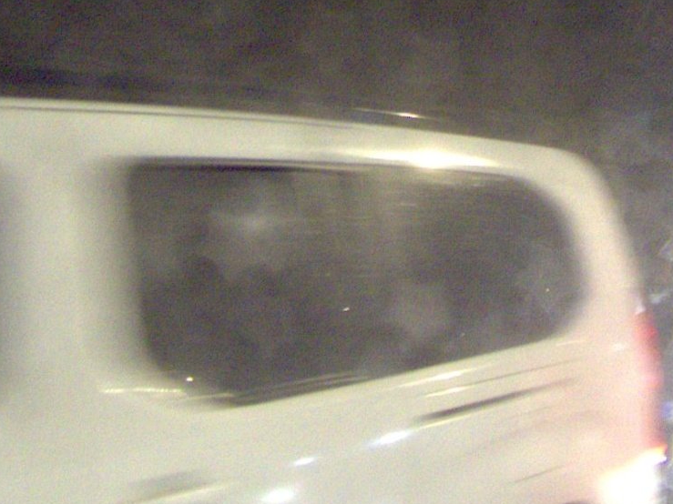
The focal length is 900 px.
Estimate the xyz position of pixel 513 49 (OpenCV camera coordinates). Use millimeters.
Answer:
(3077, -3406, 15853)

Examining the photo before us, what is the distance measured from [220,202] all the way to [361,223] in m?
0.40

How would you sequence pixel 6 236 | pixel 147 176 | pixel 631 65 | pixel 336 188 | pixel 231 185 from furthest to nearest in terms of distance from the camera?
1. pixel 631 65
2. pixel 336 188
3. pixel 231 185
4. pixel 147 176
5. pixel 6 236

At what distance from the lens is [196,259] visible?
6.09ft

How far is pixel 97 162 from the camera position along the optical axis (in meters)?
1.75

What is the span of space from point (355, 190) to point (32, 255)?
0.87 meters

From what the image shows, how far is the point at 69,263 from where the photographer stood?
5.44ft

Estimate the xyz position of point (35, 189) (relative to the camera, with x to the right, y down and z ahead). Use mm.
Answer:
(-524, -104, 1550)

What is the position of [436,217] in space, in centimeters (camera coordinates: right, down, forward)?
(26, -9, 234)

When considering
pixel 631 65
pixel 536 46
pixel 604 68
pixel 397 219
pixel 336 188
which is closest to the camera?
pixel 336 188

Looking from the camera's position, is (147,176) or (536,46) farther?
(536,46)

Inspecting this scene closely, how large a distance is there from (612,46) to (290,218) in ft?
69.1

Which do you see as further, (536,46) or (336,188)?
(536,46)

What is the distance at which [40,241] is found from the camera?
5.22ft

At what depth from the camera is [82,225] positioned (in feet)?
5.12

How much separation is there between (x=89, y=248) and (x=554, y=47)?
1746 centimetres

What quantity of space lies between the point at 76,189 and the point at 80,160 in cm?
20

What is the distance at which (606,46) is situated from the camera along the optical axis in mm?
21319

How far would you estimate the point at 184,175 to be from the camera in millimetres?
1850

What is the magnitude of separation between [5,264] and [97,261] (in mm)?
186

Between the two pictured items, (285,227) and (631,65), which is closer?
(285,227)

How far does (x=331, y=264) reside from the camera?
211cm

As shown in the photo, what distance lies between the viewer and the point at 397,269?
223cm
